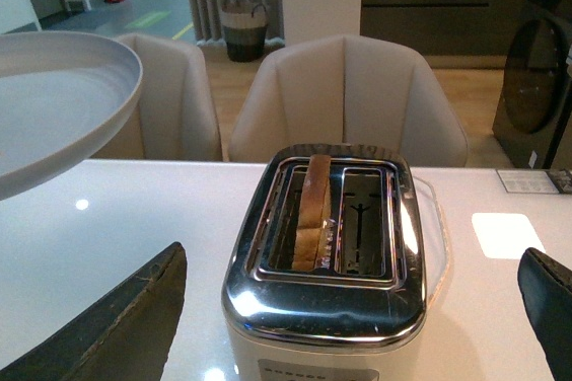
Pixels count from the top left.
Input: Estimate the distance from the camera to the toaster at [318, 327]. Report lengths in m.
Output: 0.272 m
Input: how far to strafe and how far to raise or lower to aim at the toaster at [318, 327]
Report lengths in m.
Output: 0.008 m to the left, 0.159 m down
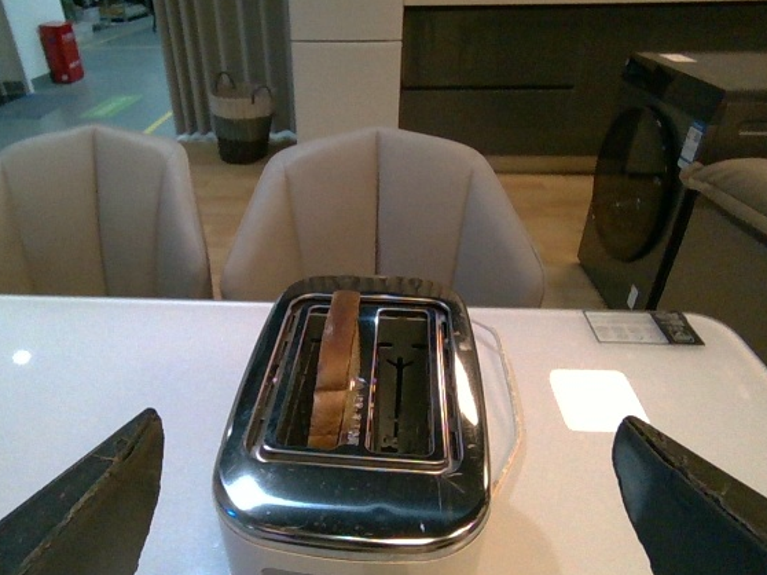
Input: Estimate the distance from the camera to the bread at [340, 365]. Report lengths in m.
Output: 0.326 m
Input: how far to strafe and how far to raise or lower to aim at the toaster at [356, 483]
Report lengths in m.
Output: 0.001 m to the left, 0.154 m down
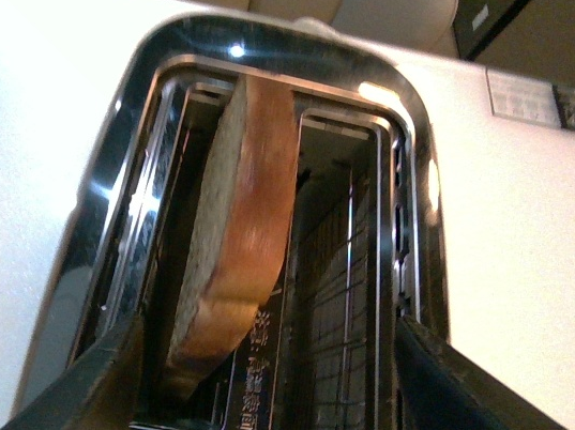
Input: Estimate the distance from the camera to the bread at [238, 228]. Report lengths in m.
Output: 0.126 m
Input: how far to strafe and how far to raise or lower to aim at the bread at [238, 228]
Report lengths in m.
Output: 0.006 m to the left, 0.008 m up
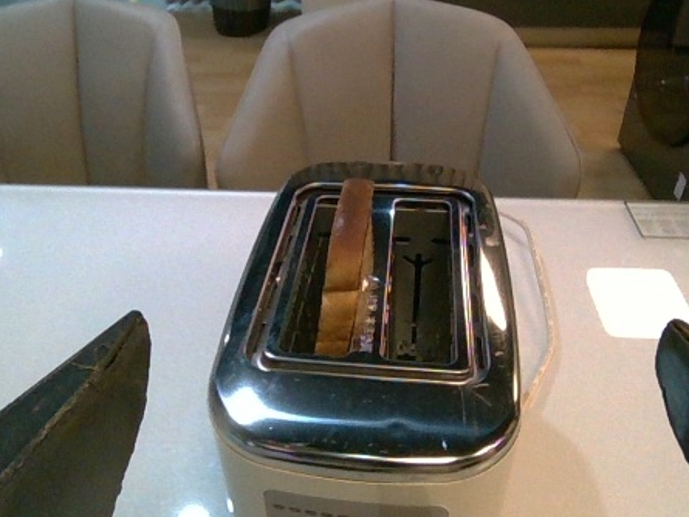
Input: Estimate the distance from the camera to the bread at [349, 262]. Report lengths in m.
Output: 0.331 m
